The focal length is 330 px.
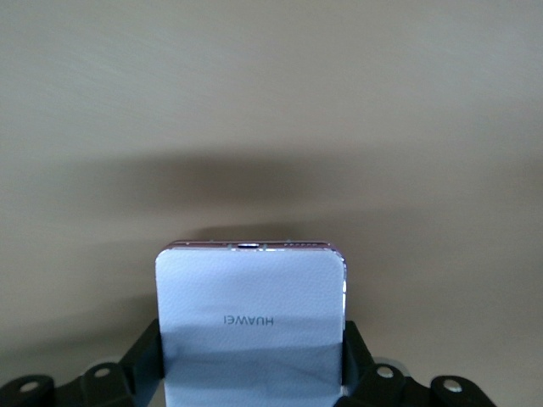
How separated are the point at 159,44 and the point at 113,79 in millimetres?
27

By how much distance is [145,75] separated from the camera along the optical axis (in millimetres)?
158

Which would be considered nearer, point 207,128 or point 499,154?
point 207,128

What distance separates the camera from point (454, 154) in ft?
0.682

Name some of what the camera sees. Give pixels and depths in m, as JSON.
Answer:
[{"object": "pale lilac-white phone", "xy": [249, 310], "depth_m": 0.127}]

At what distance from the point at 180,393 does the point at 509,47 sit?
26.1 centimetres

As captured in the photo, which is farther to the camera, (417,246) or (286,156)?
(417,246)

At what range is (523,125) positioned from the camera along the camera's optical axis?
21.5cm

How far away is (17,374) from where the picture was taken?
0.175m

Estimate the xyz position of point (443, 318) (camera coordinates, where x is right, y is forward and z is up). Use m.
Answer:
(0.124, 0.238, -0.081)

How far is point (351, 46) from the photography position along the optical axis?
0.584ft

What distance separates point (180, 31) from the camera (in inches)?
6.18

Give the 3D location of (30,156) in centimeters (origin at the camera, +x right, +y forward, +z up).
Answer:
(-11.5, 15.4, 2.4)

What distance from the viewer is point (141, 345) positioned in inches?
5.06

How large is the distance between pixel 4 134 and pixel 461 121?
24.8 centimetres

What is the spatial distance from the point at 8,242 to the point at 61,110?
70 mm

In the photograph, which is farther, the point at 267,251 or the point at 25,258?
the point at 25,258

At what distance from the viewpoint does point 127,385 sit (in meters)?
0.109
